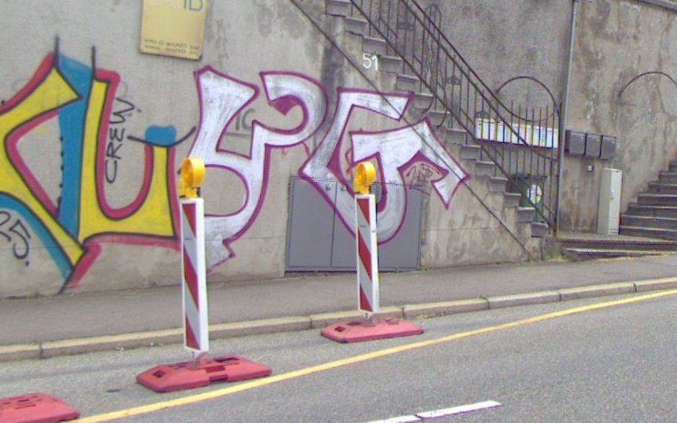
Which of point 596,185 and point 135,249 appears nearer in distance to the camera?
point 135,249

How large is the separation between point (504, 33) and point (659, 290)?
5170 mm

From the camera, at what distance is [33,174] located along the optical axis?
8704mm

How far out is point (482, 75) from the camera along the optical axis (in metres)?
13.5

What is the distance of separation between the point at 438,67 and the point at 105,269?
617cm

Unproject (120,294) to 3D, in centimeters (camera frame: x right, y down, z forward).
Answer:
(-216, 78, 870)

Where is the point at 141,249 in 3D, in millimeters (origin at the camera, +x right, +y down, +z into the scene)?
(-2102, 383, 9317)

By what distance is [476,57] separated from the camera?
13.4 meters

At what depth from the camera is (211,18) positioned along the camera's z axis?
9.52m

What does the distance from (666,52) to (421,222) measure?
7.74m

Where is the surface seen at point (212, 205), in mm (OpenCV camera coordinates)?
(-1409, -71, 9672)

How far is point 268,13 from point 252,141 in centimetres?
144

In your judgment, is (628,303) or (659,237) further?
(659,237)

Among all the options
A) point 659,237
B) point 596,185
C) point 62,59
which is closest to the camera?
point 62,59

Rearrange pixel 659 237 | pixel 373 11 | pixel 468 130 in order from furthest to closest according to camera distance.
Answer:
pixel 659 237, pixel 468 130, pixel 373 11

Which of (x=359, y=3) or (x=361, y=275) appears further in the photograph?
(x=359, y=3)

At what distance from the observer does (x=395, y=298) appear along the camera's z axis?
8980mm

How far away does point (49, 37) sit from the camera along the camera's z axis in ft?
28.2

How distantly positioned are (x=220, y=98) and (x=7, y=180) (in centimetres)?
238

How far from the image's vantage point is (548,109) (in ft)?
46.9

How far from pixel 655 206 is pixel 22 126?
10.9m

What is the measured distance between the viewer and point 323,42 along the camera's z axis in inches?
401

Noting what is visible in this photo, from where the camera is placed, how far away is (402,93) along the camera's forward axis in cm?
1089
